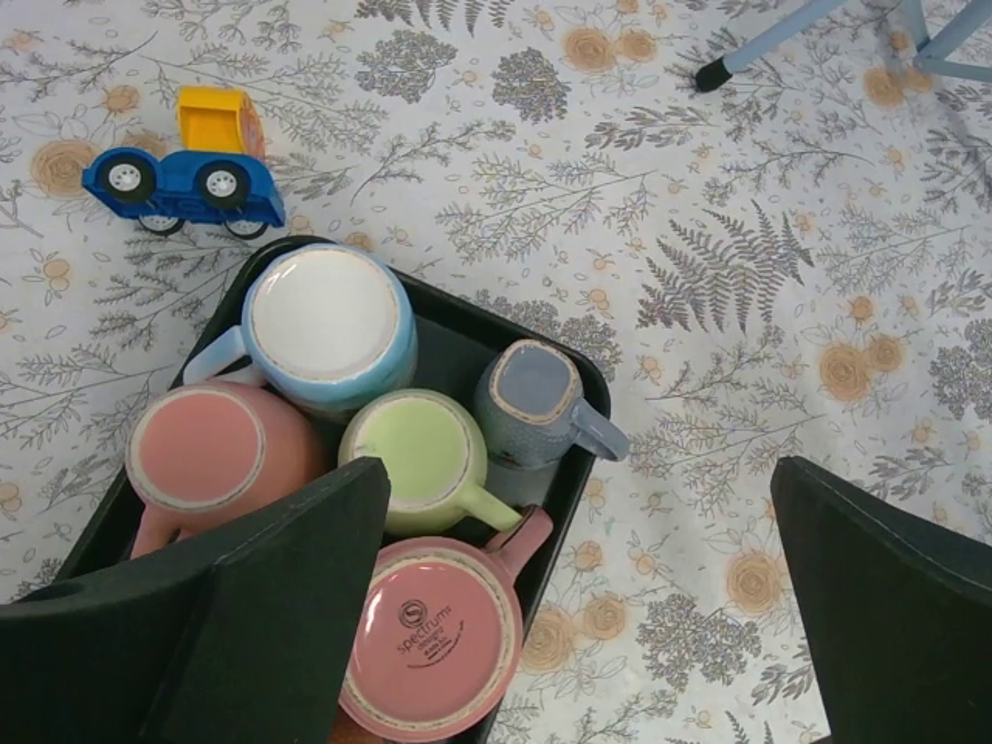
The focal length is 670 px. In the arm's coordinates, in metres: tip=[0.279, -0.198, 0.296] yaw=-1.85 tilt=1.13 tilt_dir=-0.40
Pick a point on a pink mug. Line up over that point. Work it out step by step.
Pink mug: pixel (222, 453)
Where the gripper would land: (491, 509)
Offset right in the picture ~ -0.123 m
Offset up in the picture ~ 0.022 m
Picture right, in the arm's axes = (cos(yaw), sin(yaw)) = (cos(-1.85), sin(-1.85)) = (-0.276, -0.961)
Picture up, in the arm's axes = (-sin(yaw), cos(yaw)) = (0.961, -0.276)
Move = offset right * picture right + offset up * picture up = -0.123 * (-0.276, -0.961) + 0.022 * (0.961, -0.276) = (0.055, 0.112) m
New position = tip + move = (0.279, -0.198) + (0.055, 0.112) = (0.334, -0.086) m
Distance to move = sqrt(0.055**2 + 0.112**2) = 0.125 m
Lined up already (within 0.02 m)? 0.125 >= 0.02, so no
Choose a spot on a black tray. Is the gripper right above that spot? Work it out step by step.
Black tray: pixel (465, 334)
Where the gripper would land: (491, 509)
Offset right in the picture ~ -0.013 m
Offset up in the picture ~ 0.118 m
Picture right, in the arm's axes = (cos(yaw), sin(yaw)) = (cos(-1.85), sin(-1.85)) = (-0.276, -0.961)
Picture up, in the arm's axes = (-sin(yaw), cos(yaw)) = (0.961, -0.276)
Move = offset right * picture right + offset up * picture up = -0.013 * (-0.276, -0.961) + 0.118 * (0.961, -0.276) = (0.117, -0.020) m
New position = tip + move = (0.279, -0.198) + (0.117, -0.020) = (0.396, -0.218) m
Distance to move = sqrt(0.117**2 + (-0.020)**2) = 0.119 m
Lined up (within 0.02 m)? 0.119 >= 0.02, so no
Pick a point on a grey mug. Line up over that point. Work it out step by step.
Grey mug: pixel (538, 417)
Where the gripper would land: (491, 509)
Offset right in the picture ~ 0.022 m
Offset up in the picture ~ 0.047 m
Picture right, in the arm's axes = (cos(yaw), sin(yaw)) = (cos(-1.85), sin(-1.85)) = (-0.276, -0.961)
Picture up, in the arm's axes = (-sin(yaw), cos(yaw)) = (0.961, -0.276)
Move = offset right * picture right + offset up * picture up = 0.022 * (-0.276, -0.961) + 0.047 * (0.961, -0.276) = (0.039, -0.034) m
New position = tip + move = (0.279, -0.198) + (0.039, -0.034) = (0.318, -0.232) m
Distance to move = sqrt(0.039**2 + (-0.034)**2) = 0.052 m
Lined up already (within 0.02 m)? 0.052 >= 0.02, so no
